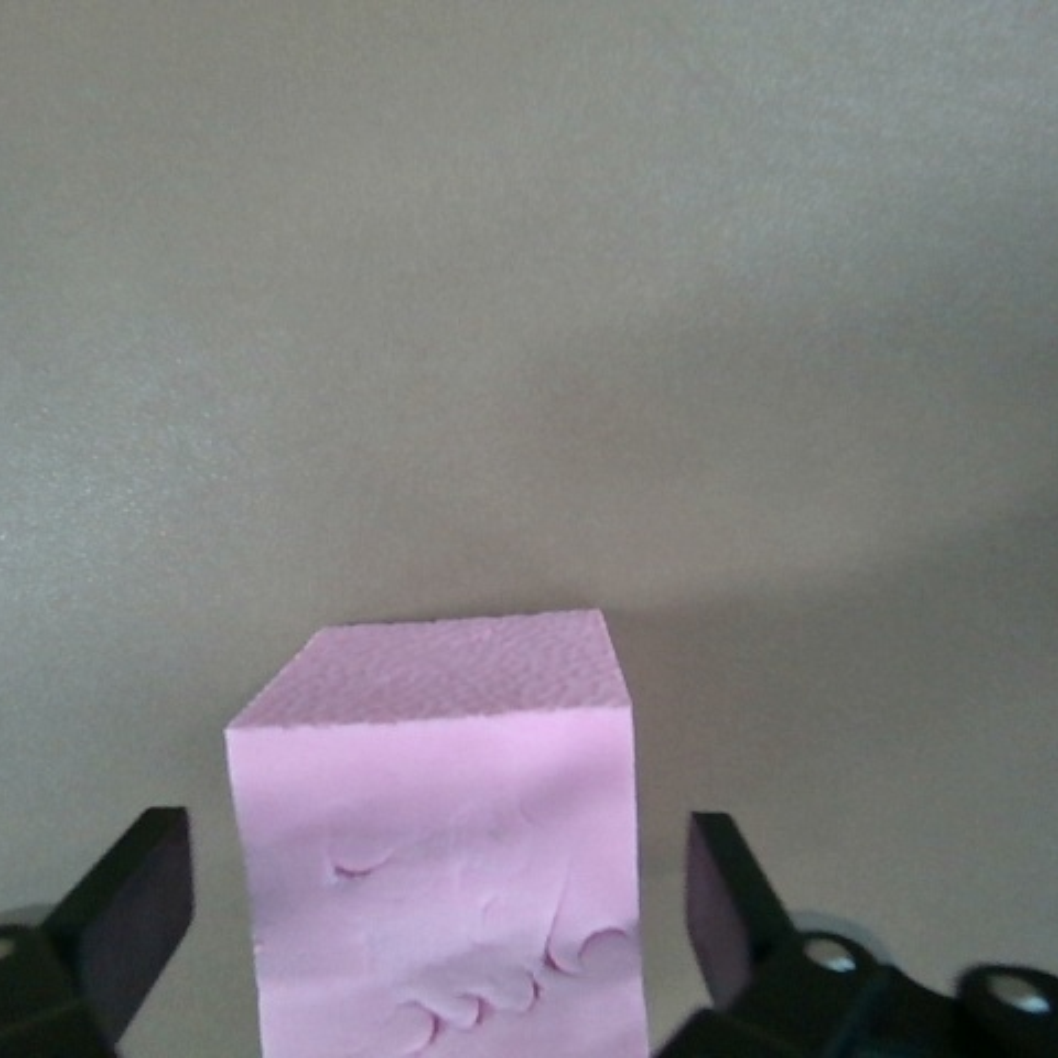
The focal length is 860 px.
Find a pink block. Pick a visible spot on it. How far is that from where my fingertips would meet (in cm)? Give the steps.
Where the fingertips would meet: at (438, 861), depth ≈ 16.4 cm
Pink block: at (433, 781), depth ≈ 12.1 cm
Ahead = object depth - fingertip depth = 12.1 - 16.4 = -4.3 cm
Right of the fingertips ≈ 0.2 cm
Down from the fingertips ≈ -2.8 cm
Distance = √(ahead² + right² + down²) = √((-4.3)² + 0.2² + (-2.8)²) = 5.1 cm
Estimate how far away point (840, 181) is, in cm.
16.5
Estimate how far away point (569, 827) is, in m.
0.121
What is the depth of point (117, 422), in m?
0.177
